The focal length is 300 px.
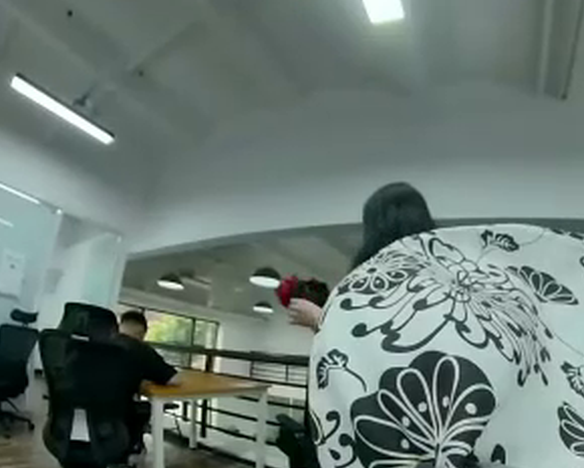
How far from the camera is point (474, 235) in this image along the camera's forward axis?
209 mm

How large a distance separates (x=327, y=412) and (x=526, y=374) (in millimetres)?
101

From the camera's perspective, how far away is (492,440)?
0.289 feet

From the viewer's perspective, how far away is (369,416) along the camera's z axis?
0.112 metres

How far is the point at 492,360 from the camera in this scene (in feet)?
0.349

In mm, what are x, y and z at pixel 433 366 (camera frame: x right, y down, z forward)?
(58, 56, 113)

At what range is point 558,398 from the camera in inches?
3.78

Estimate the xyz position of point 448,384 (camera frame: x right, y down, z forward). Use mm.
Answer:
(62, 63, 105)

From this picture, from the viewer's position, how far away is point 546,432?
8.6cm

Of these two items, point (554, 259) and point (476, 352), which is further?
point (554, 259)

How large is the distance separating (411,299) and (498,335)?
0.158 ft

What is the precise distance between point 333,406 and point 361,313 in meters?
0.048

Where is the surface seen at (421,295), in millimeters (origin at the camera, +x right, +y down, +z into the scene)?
(64, 30, 143)

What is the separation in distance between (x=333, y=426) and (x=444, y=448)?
0.168ft

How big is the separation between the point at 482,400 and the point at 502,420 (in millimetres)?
16

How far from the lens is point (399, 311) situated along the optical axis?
14.0cm

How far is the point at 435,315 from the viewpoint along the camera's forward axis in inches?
5.13

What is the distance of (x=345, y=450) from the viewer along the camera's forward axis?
0.111 metres

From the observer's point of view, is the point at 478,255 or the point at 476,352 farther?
the point at 478,255

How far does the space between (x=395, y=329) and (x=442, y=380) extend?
3.4cm
